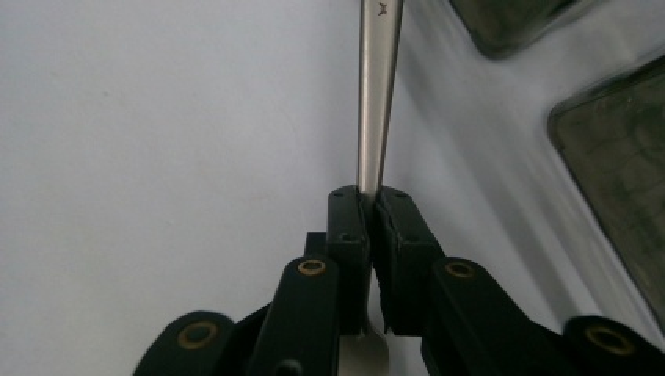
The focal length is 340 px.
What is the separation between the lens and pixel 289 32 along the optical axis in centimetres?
12.7

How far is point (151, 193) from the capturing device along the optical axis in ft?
0.42

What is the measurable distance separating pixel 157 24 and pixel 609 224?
0.18m

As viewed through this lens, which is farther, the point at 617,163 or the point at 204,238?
the point at 204,238

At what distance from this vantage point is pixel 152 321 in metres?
0.12

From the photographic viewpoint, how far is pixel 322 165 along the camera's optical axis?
125mm

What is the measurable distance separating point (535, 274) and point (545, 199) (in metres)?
0.03

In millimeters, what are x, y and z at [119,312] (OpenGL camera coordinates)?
(-79, -46, -125)

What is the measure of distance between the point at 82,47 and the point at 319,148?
100mm

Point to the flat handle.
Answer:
(377,101)

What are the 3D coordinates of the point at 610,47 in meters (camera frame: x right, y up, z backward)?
(0.103, 0.052, -0.125)

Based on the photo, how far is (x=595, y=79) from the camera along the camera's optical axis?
0.12 m

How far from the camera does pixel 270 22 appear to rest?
0.419ft

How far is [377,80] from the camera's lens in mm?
84

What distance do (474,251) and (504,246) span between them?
0.036 ft

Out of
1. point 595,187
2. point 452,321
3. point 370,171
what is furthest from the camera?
point 595,187

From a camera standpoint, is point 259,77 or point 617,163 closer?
point 617,163

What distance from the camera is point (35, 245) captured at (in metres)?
0.13
